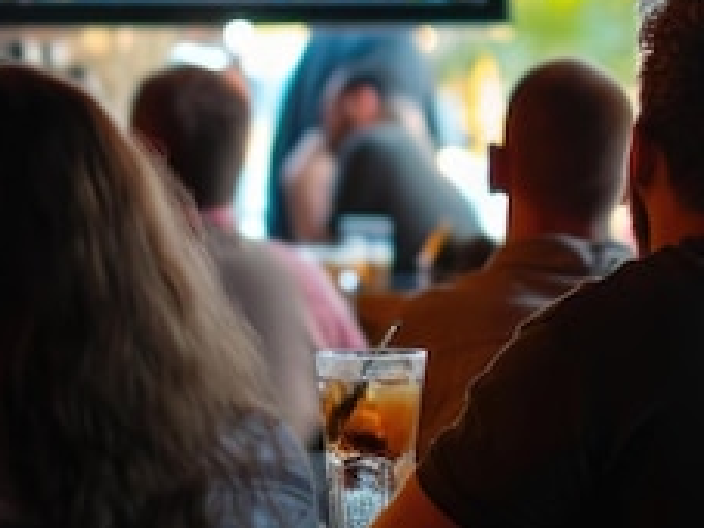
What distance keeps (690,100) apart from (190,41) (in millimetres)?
6779

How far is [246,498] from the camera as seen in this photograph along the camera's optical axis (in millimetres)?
2390

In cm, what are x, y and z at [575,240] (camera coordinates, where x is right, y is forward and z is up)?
(33, 440, 3)

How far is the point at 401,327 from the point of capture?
4.46 meters

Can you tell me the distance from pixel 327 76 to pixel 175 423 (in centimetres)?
675

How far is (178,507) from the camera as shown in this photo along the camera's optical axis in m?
2.34

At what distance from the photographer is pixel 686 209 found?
9.13ft

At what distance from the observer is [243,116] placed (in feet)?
17.7

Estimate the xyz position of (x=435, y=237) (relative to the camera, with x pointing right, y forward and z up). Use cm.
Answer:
(21, 752, 7)

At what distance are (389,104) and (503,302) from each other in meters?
4.40

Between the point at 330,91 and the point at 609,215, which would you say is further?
the point at 330,91

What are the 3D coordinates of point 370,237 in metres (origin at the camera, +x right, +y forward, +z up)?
(0.05, 7.88, 0.07)

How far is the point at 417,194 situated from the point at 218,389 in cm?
586

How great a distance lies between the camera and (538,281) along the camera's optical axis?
171 inches

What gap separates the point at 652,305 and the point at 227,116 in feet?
8.98

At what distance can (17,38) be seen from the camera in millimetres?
7522

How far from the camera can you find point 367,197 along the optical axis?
827cm

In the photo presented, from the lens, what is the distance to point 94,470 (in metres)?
2.30

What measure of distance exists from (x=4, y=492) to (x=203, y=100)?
307 cm
